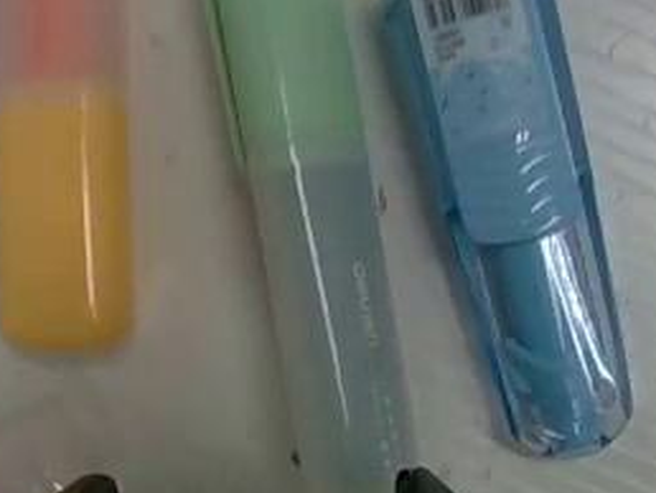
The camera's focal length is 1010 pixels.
[INFO] camera-to-point at (179, 308) distance: 18 centimetres
[INFO] distance camera to the slim green-capped pen at pixel (314, 235): 16 centimetres
[INFO] the point at (222, 44) depth value: 17 centimetres
[INFO] est. distance the slim green-capped pen at pixel (314, 235) to the point at (222, 44): 3 centimetres
[INFO] distance between the point at (110, 16) and the point at (47, 41): 1 centimetre
[INFO] the point at (136, 141) to the point at (179, 308) straight line: 3 centimetres
